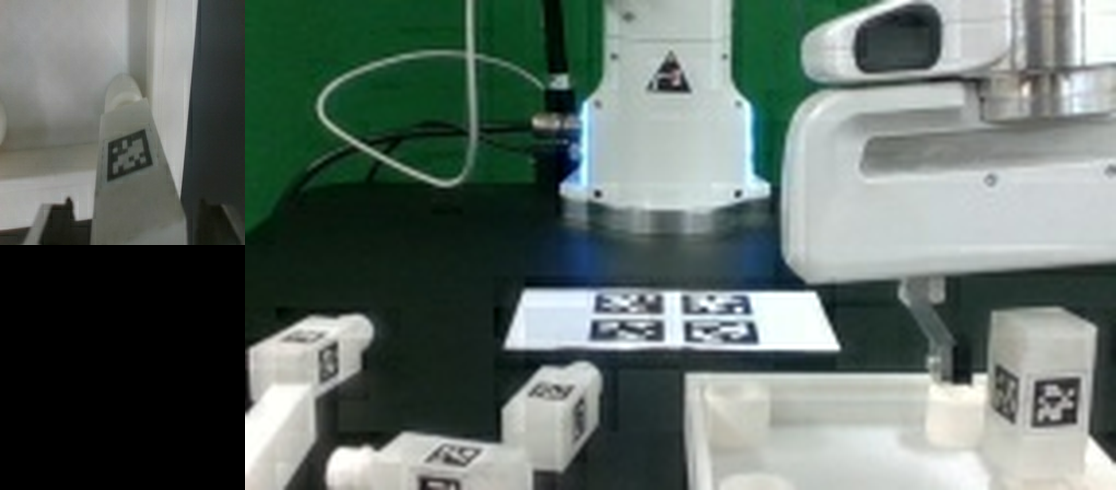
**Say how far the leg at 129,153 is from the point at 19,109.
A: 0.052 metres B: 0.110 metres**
B

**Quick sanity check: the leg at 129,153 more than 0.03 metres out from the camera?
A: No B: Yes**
B

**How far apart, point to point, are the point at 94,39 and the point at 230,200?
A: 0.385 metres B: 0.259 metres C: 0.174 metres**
C

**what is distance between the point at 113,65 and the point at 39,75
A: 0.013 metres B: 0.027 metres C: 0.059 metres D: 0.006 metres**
C

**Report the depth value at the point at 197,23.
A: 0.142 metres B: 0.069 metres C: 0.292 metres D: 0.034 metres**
A

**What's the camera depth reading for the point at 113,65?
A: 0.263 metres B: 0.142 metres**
B

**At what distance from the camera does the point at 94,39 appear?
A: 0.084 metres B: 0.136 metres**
B

